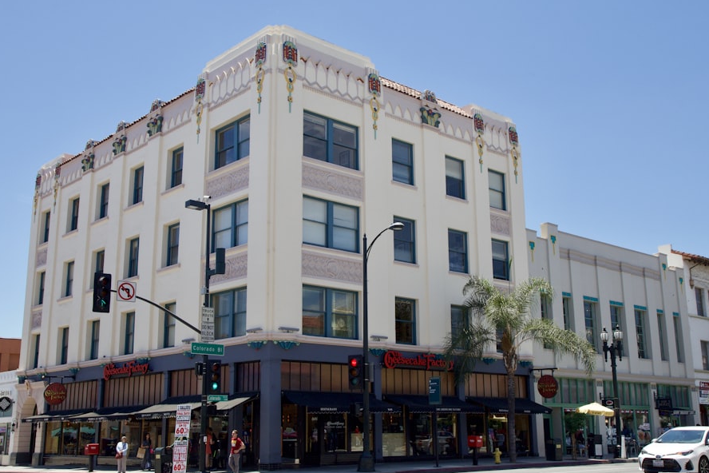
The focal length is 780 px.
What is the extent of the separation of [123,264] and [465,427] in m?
17.6

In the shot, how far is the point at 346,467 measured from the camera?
95.1 feet

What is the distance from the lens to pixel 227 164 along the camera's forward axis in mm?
32528

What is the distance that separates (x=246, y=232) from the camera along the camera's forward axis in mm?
30726

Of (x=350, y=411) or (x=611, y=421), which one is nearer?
(x=350, y=411)

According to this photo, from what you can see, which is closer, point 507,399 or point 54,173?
point 507,399

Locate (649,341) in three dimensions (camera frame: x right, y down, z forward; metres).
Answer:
(17.47, 6.21, 46.49)

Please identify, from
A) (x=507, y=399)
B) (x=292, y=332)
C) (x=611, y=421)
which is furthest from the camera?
(x=611, y=421)

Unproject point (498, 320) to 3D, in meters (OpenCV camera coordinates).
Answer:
(5.95, 3.48, 32.41)

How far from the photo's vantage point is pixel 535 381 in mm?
38126

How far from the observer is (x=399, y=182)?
34510 mm

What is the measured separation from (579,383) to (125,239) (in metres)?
24.5

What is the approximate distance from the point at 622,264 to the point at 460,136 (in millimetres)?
14945

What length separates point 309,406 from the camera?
27.7m

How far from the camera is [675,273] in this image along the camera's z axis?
163ft

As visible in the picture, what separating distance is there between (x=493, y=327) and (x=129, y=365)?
1624 cm

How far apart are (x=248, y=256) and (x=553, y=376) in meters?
17.8

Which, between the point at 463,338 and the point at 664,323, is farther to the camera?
the point at 664,323

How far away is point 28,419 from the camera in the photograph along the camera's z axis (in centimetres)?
3929

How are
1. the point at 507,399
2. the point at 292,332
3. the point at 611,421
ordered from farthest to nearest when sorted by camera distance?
the point at 611,421, the point at 507,399, the point at 292,332

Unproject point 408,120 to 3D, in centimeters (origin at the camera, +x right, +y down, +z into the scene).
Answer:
(245, -529, 3574)

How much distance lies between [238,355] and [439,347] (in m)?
8.98

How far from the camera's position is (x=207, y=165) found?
33307 millimetres
